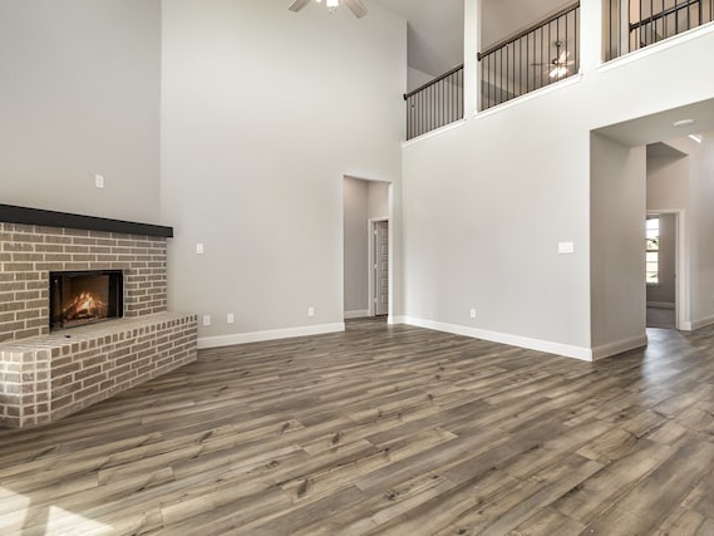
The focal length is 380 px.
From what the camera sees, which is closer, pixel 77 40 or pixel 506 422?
pixel 506 422

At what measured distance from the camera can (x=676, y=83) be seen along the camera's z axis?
11.3 feet

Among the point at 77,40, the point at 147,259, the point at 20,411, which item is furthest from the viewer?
the point at 147,259

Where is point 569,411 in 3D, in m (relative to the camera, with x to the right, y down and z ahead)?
(1.58, 1.06, 2.81)

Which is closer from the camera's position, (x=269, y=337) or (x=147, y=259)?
(x=147, y=259)

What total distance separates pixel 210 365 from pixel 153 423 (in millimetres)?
1438

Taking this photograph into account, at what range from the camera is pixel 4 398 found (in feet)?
8.45

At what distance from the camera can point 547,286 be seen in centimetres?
460

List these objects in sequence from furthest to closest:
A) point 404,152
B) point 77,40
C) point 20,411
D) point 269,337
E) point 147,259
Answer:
point 404,152 → point 269,337 → point 147,259 → point 77,40 → point 20,411

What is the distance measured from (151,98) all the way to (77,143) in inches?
47.4

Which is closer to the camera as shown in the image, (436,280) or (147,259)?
(147,259)

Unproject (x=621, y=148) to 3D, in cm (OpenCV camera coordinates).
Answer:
(324, -146, 462)

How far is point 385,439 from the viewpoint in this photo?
234cm

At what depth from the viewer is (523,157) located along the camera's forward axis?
482 centimetres

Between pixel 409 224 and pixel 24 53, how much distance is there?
17.0 ft

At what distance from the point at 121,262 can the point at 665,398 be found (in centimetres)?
515

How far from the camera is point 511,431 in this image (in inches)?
97.0

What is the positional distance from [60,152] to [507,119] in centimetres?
500

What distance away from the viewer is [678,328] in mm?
6143

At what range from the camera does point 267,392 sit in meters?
3.23

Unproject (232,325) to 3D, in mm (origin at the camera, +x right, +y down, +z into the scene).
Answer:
(-1644, 764, 5007)

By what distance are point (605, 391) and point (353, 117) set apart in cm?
504

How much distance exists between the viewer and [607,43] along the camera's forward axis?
438 centimetres
